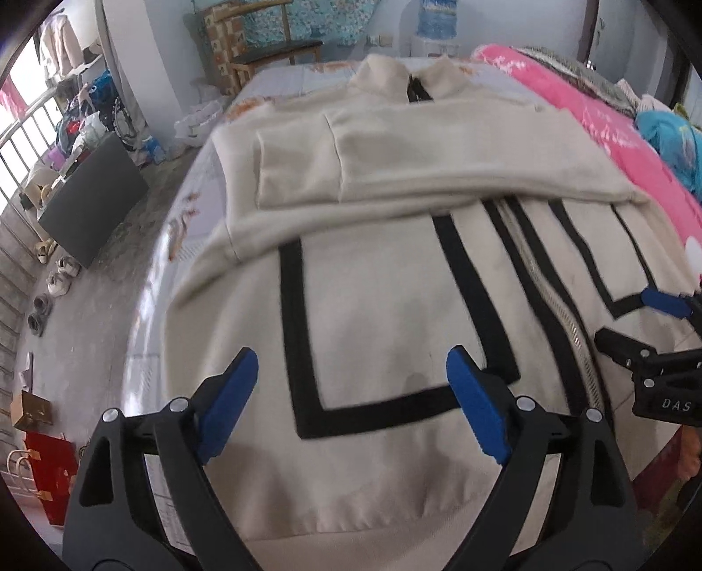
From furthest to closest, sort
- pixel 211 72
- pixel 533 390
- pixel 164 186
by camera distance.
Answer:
pixel 211 72, pixel 164 186, pixel 533 390

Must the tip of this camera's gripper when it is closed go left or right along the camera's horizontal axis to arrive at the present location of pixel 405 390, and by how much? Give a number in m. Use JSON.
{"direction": "right", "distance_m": 0.026}

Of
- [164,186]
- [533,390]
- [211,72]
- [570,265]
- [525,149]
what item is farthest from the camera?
[211,72]

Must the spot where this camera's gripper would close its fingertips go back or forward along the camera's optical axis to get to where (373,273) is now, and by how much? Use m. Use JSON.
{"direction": "forward", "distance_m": 0.025}

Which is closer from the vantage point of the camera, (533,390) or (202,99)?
(533,390)

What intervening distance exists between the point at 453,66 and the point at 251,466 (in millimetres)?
476

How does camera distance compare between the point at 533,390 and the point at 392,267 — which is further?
the point at 392,267

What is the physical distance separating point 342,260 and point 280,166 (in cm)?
9.3

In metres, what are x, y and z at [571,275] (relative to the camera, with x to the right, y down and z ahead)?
(0.159, -0.004, 0.149)

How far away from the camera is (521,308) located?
13.7 centimetres

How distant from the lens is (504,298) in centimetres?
14.1

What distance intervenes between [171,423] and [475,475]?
0.132 m

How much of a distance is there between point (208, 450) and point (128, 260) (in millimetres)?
1163

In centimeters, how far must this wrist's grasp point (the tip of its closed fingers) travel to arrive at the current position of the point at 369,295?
3.3

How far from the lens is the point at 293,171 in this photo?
0.184 m

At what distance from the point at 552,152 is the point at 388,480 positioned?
32.1 centimetres

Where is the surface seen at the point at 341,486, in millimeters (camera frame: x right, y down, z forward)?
(-6, 103, 106)

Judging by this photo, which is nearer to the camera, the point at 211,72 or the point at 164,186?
the point at 164,186

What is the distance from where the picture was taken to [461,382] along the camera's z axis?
0.310 ft

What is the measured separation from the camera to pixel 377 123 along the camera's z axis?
214mm

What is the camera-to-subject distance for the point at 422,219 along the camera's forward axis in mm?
178

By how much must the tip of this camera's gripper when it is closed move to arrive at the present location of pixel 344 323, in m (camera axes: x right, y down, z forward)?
(-0.004, -0.012, 0.011)

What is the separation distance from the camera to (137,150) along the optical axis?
1.126 metres

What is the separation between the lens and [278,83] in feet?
1.256

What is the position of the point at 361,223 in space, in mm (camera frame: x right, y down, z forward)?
(6, -38, 176)

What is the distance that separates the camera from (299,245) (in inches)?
6.67

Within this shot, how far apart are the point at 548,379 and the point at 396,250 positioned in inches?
4.71
